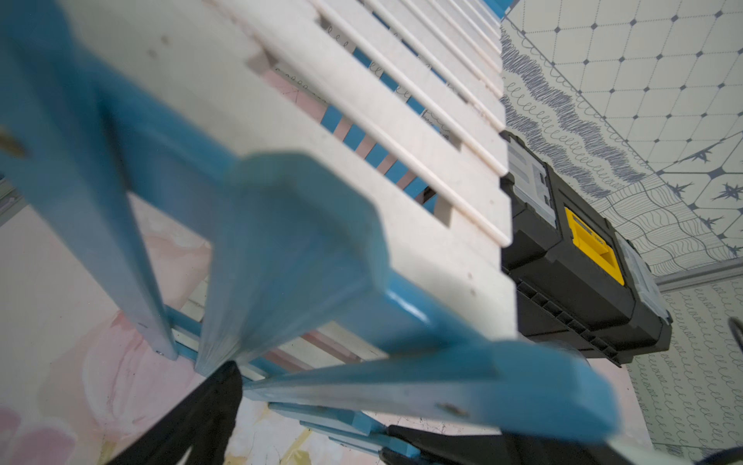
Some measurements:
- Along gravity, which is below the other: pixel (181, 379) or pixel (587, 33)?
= pixel (181, 379)
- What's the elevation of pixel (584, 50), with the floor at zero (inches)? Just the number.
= 11.9
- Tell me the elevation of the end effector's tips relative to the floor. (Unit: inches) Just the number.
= 8.8
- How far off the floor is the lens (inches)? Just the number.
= 12.5
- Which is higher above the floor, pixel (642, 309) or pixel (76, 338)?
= pixel (642, 309)
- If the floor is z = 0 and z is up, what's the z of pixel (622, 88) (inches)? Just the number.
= 12.0
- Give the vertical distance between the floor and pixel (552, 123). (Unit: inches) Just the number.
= 8.5
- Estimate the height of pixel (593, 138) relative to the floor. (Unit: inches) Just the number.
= 9.4
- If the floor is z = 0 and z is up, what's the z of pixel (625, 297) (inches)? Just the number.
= 7.2
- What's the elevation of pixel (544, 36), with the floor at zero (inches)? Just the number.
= 11.1
